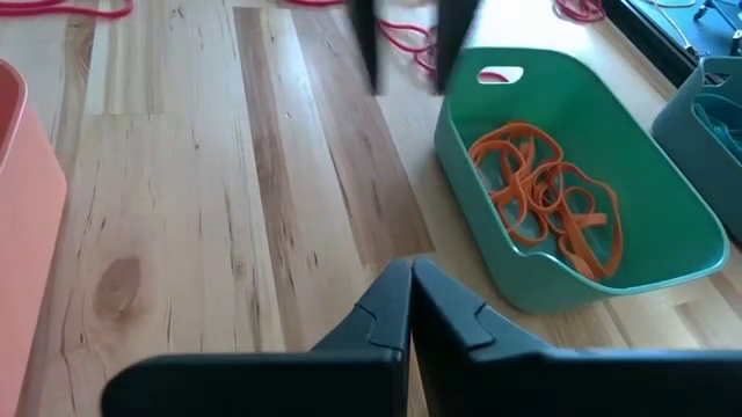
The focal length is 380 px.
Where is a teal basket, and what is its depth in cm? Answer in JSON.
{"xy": [558, 97], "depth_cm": 25.1}
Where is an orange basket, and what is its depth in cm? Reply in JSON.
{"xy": [31, 177], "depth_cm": 14.0}
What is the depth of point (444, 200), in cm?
22.9
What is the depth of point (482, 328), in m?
0.065
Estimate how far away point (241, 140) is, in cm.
22.1
